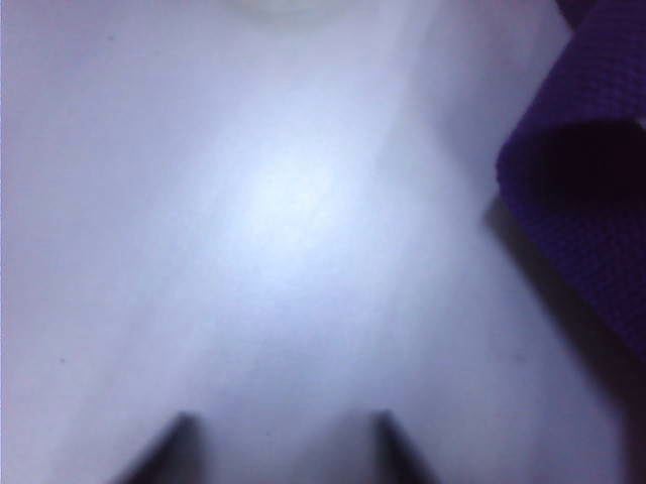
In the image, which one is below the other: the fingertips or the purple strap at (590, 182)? the fingertips
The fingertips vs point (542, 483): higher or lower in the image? higher
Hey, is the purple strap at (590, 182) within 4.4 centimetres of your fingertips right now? no
